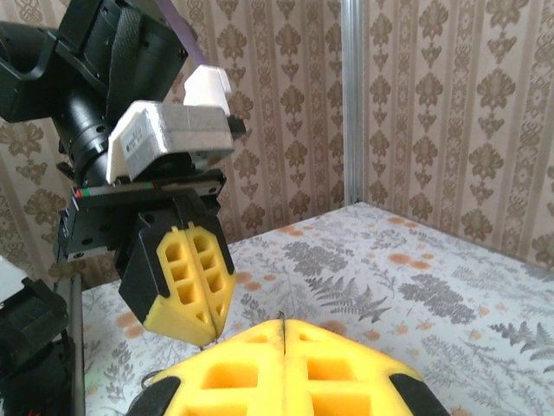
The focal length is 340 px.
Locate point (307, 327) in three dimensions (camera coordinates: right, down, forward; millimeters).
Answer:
(7, 30, 84)

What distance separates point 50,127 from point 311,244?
549 mm

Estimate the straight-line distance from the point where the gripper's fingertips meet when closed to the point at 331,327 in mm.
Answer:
431

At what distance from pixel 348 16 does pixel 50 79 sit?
31.05 inches

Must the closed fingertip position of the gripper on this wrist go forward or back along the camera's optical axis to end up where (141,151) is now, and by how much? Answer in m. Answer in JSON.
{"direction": "forward", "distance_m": 0.056}

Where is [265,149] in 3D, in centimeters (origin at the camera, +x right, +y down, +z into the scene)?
(-3.5, -14.4, 83.9)

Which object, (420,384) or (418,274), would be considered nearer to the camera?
(420,384)

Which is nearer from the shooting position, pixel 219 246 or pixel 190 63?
pixel 219 246

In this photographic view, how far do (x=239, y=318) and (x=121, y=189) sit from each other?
15.47 inches

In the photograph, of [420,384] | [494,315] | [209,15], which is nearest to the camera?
[420,384]

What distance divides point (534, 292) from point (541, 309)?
0.04 metres

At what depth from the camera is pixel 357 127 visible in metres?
0.93

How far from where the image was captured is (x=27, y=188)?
612mm

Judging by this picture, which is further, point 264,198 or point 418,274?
point 264,198

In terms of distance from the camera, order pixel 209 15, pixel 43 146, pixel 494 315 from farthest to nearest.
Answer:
pixel 209 15
pixel 43 146
pixel 494 315

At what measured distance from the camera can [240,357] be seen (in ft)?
0.23

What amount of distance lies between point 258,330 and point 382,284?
21.19 inches

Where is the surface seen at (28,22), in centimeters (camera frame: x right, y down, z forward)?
(-41.6, -30.7, 55.4)

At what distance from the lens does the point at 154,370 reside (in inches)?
17.56

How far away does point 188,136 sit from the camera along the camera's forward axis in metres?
0.15

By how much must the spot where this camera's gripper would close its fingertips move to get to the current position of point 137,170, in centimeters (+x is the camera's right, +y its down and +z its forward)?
(-6.7, -5.3, 6.3)

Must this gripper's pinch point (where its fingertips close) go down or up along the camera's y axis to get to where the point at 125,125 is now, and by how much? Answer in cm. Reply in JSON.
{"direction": "up", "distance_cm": 7.4}

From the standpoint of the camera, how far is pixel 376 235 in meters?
0.75

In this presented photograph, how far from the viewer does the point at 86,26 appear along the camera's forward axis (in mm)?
205

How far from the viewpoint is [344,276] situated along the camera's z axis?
612 millimetres

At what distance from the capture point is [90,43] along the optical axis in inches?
8.03

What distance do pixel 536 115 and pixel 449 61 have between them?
0.20 metres
